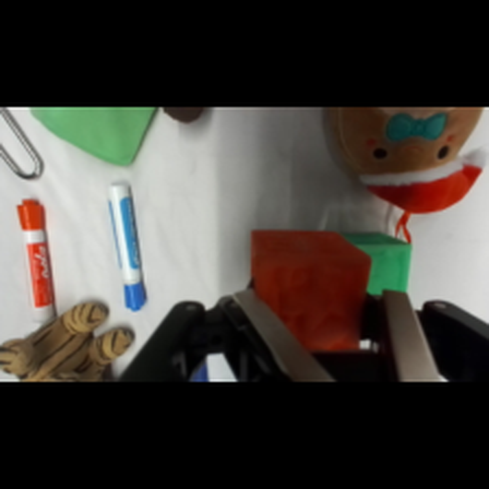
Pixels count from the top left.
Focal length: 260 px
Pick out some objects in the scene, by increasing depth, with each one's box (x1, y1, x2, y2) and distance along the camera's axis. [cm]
- blue object: [386, 114, 448, 142]; 16.9 cm
- gingerbread plush toy: [327, 107, 487, 225]; 17.8 cm
- green block: [343, 234, 413, 295]; 21.0 cm
- green cloth: [31, 107, 155, 166]; 22.3 cm
- blue marker: [109, 183, 146, 312]; 24.3 cm
- metal carabiner: [0, 107, 44, 179]; 24.5 cm
- red marker: [17, 201, 57, 323]; 25.3 cm
- brown striped plush toy: [0, 303, 133, 382]; 25.9 cm
- blue object: [124, 284, 146, 312]; 26.5 cm

